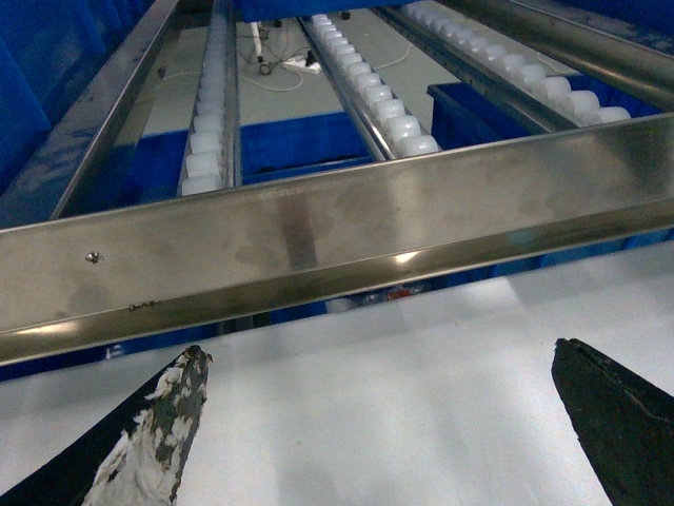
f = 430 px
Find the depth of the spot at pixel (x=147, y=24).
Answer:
About 564 millimetres
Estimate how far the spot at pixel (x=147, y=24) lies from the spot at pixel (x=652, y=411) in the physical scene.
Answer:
About 675 millimetres
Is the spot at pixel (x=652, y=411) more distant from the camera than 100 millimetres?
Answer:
No
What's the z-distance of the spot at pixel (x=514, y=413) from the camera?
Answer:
About 314 millimetres
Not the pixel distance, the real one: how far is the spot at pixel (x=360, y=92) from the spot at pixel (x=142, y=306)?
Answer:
About 273 millimetres
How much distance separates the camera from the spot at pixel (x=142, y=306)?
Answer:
About 263 millimetres
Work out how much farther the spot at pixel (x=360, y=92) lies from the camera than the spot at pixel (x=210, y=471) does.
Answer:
About 109 millimetres
